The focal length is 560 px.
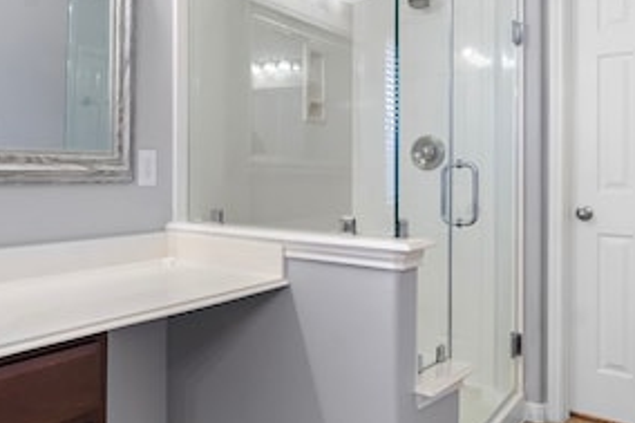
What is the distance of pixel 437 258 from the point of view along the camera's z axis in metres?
2.02

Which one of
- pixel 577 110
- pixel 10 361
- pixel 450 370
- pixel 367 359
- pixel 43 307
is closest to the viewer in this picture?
pixel 10 361

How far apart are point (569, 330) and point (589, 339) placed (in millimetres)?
87

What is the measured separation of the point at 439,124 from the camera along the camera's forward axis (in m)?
2.06

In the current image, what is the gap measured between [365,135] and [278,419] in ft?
3.36

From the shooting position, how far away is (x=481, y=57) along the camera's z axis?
2.34 m

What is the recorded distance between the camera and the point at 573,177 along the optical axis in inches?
103

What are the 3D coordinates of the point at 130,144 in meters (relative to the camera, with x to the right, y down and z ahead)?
(-0.63, -0.23, 1.83)

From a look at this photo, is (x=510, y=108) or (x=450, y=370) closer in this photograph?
(x=450, y=370)

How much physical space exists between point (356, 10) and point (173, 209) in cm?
118

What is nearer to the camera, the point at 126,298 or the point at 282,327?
the point at 126,298

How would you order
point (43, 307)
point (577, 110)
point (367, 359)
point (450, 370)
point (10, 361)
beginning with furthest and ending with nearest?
point (577, 110), point (450, 370), point (367, 359), point (43, 307), point (10, 361)

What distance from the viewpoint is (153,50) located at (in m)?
1.89

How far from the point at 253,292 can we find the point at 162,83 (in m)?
0.86

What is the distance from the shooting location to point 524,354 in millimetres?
2662

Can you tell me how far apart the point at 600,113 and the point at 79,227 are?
220 centimetres

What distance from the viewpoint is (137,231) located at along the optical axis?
189cm

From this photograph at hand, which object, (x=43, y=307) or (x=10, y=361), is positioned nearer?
(x=10, y=361)

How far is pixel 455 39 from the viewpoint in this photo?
217cm

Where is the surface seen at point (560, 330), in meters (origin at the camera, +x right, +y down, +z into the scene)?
(1.06, 0.51, 2.63)

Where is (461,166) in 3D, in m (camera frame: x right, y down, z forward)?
(0.53, -0.18, 2.16)

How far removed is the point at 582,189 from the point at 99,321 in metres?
2.21

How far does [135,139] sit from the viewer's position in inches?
73.0
